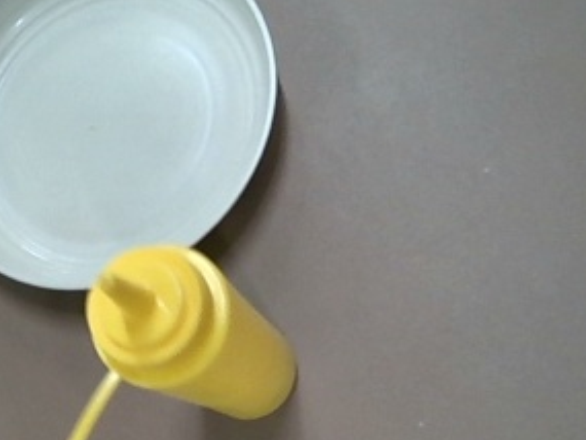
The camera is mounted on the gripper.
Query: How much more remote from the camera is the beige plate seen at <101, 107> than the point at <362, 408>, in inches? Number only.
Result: 2.7
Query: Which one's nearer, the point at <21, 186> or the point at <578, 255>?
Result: point at <578, 255>
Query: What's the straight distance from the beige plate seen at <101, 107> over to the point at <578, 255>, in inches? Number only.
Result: 9.9
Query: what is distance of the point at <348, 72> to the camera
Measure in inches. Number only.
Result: 16.6
